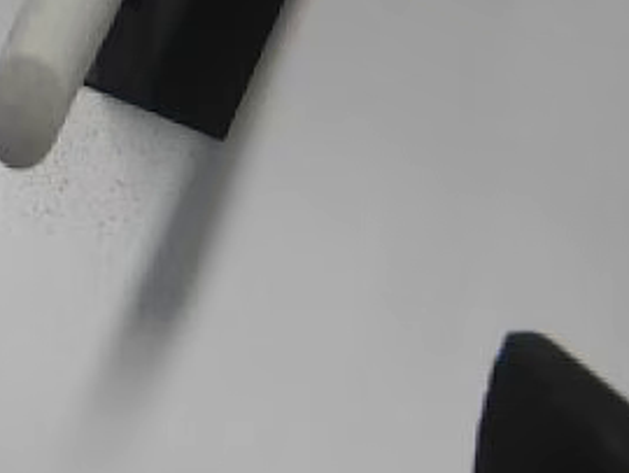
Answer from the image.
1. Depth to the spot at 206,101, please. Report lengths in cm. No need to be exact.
Around 40 cm.
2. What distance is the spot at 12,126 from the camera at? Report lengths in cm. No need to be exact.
Its depth is about 24 cm.
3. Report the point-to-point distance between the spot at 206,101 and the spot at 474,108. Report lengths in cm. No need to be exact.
Close to 10 cm.
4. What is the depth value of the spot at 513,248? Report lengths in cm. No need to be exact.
Estimated at 41 cm.
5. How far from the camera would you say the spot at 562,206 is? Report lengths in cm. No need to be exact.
41 cm, roughly.
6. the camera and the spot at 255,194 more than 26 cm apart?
yes
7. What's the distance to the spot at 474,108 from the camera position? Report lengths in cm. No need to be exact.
The depth is 42 cm.
